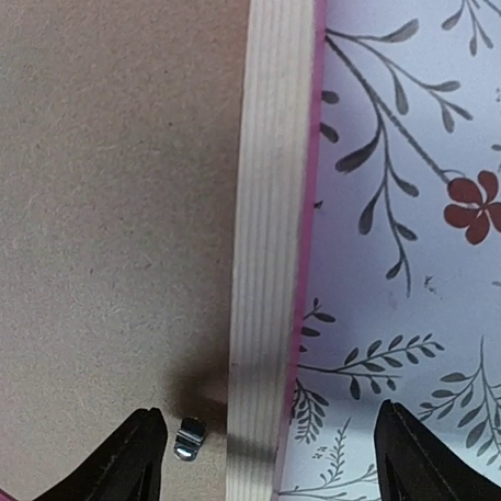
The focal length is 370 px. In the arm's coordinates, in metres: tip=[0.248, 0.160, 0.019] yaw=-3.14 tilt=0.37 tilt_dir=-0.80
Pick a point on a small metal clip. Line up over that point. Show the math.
Small metal clip: at (191, 432)
Where the gripper would land: (267, 427)
Gap right in the image ≈ -0.023 m
Gap up in the image ≈ -0.007 m
Image right, in the arm's axes = (cos(yaw), sin(yaw)) = (cos(-3.14), sin(-3.14)) = (-1.000, -0.002)
Image up, in the arm's axes = (-sin(yaw), cos(yaw)) = (0.002, -1.000)
Move = gap right × image right + gap up × image up = -0.023 × (-1.000, -0.002) + (-0.007) × (0.002, -1.000) = (0.023, 0.007) m
Target = tip + move = (0.248, 0.160) + (0.023, 0.007) = (0.271, 0.167) m
Distance to move = √(0.023² + 0.007²) = 0.024 m
Lined up to begin with (within 0.02 m)? 0.024 ≥ 0.02, so no
